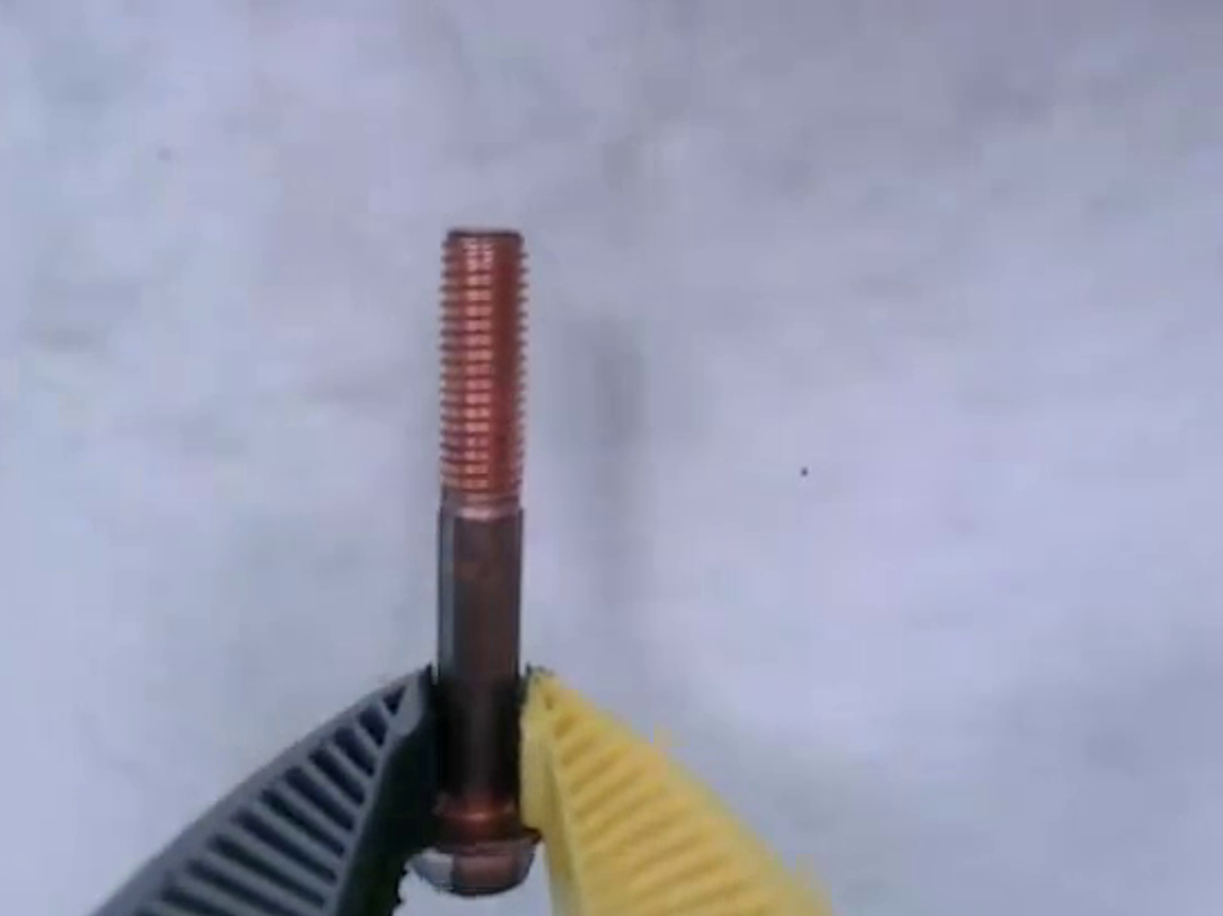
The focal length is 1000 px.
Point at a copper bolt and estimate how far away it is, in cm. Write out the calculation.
Pixel: (483, 843)
Edges: (482, 895), (493, 232)
Size in the image = sqrt((493 - 482)**2 + (895 - 232)**2) = 663 px
Actual size ~ 7.6 cm
Depth = focal length * actual size / size in the image = 1000 * 7.6 / 663 = 11.5 cm
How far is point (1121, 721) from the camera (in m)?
0.14
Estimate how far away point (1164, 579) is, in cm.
13.1
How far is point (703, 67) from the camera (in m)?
0.12
